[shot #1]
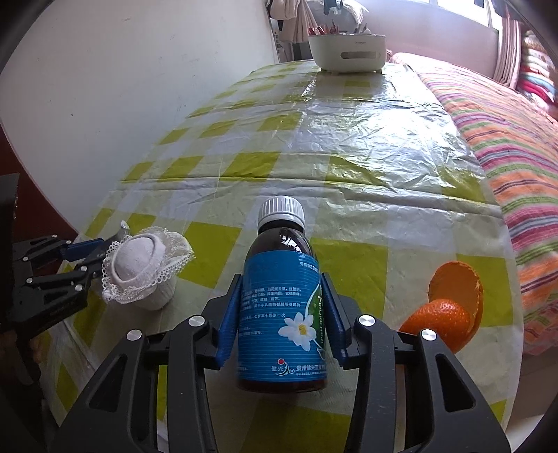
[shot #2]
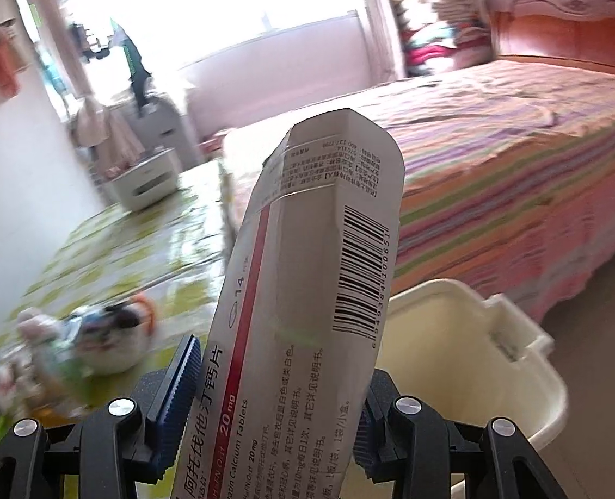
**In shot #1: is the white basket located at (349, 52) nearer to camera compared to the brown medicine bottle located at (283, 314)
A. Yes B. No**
B. No

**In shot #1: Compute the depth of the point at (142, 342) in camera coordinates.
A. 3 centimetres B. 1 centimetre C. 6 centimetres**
C. 6 centimetres

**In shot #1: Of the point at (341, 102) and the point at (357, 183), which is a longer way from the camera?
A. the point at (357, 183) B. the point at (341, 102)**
B. the point at (341, 102)

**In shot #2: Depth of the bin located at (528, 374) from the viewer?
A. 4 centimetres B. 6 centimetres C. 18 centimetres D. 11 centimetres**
C. 18 centimetres

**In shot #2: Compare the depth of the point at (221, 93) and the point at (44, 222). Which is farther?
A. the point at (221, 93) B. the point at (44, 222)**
A. the point at (221, 93)

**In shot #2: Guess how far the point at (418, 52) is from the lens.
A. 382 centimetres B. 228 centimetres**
B. 228 centimetres

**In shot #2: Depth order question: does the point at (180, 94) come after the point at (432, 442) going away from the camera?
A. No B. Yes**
B. Yes

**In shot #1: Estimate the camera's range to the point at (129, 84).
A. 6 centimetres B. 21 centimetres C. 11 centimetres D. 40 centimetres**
D. 40 centimetres

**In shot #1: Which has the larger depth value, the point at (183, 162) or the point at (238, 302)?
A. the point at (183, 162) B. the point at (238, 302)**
A. the point at (183, 162)

